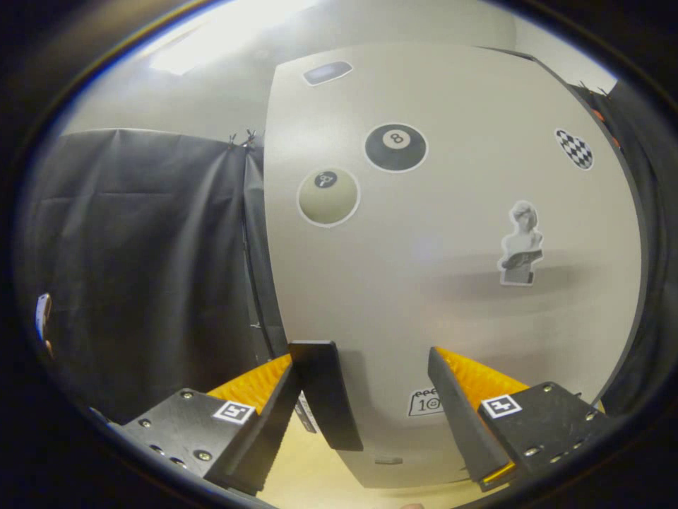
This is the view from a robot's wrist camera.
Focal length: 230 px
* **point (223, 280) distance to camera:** 34 inches
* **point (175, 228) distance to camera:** 29 inches
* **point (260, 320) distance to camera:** 33 inches
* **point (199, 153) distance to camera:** 32 inches
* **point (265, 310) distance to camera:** 33 inches
